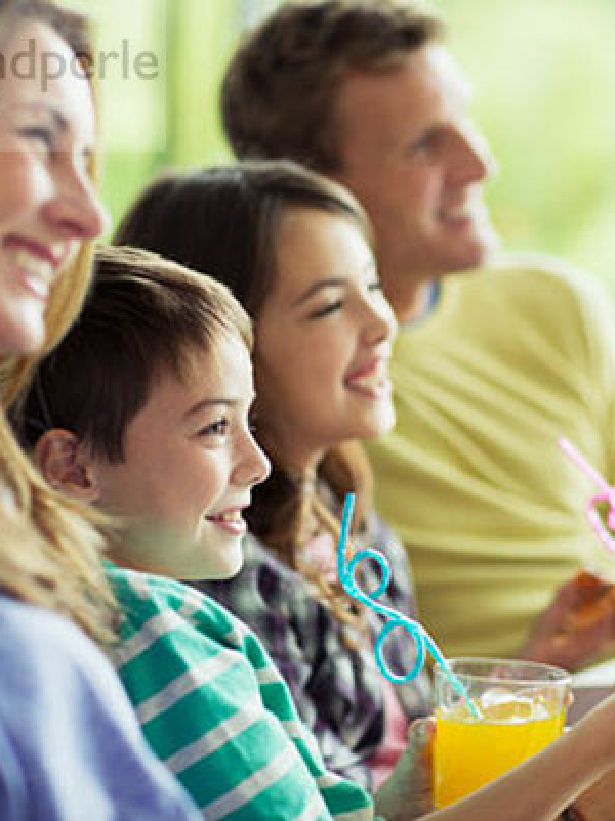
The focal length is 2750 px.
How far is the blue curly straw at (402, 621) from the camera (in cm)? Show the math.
Endpoints: (346, 497), (477, 719)
Physical span ≈ 16.3 cm
Span in the image = √((477 − 346)² + (719 − 497)²) = 258 px
Depth = focal length × physical span / span in the image = 2750 × 16.3 / 258 = 173.7 cm
